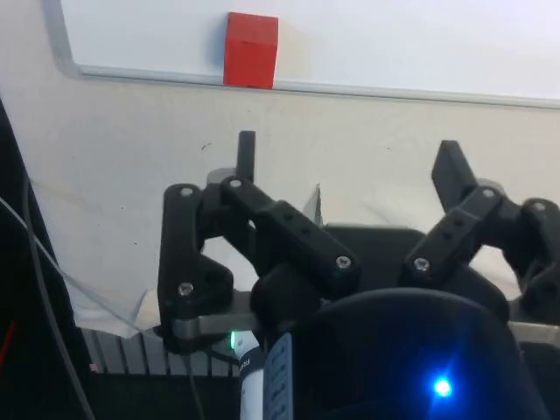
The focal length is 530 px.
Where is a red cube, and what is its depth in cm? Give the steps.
Position in the image: (252, 49)
Edge pixels: (224, 48), (277, 53)
Size in the image = sqrt((277 - 224)^2 + (53 - 48)^2) = 53 px
Real size ≈ 4.9 cm
Depth = focal length * real size / size in the image = 530 * 4.9 / 53 = 49.0 cm
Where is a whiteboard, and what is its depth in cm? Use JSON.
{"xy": [394, 35], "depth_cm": 54.5}
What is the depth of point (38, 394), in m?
1.066
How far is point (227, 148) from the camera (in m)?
0.650
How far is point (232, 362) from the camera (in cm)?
100.9
